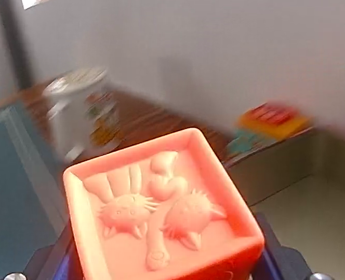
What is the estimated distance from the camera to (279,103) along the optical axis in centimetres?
32.6

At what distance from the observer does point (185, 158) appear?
11.7cm

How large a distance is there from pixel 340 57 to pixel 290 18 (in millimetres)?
60

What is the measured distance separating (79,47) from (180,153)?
725 mm

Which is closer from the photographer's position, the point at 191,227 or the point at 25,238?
the point at 191,227

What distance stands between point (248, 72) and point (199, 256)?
29.0 centimetres

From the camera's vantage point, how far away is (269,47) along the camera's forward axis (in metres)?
0.306

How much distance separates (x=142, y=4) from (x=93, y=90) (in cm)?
17.2

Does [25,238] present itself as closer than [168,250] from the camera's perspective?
No

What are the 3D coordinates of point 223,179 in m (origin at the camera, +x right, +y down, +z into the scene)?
(0.017, 0.013, 0.106)

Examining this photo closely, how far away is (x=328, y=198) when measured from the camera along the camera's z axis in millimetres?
270

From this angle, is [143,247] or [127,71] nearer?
[143,247]

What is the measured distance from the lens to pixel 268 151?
0.263 meters

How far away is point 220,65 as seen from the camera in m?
0.380

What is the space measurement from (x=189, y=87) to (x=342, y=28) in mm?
254

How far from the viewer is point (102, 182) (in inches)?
4.33

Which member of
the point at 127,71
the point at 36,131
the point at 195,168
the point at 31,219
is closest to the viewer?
the point at 195,168

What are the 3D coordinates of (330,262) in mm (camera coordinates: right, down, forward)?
(122, 94, 211)

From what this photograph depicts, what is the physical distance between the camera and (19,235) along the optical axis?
30.1 cm

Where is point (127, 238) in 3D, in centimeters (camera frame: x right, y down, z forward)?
(-1.4, 3.1, 9.6)

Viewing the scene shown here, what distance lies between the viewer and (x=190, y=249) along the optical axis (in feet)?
0.302

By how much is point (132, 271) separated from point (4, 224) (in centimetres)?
30.1

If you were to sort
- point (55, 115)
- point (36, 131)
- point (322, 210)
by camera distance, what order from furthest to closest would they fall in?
point (36, 131) → point (55, 115) → point (322, 210)
